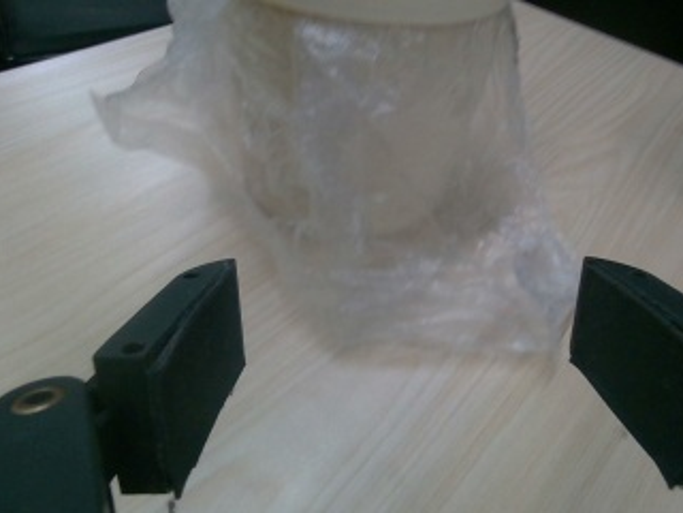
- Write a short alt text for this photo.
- A pale round container wrapped in clear plastic stands on a light wood-grain surface between two dark gripper fingers.
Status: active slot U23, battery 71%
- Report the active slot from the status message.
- The active slot is U23.
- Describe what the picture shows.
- A slightly blurry view shows a cream-coloured round object in crumpled clear plastic on a pale wood-grain surface, with a dark gripper finger on either side.
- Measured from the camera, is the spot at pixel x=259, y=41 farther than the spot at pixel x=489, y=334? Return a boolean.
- False
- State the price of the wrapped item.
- Can't tell from the photo.
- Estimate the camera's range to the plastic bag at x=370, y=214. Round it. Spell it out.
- Twenty-one centimetres
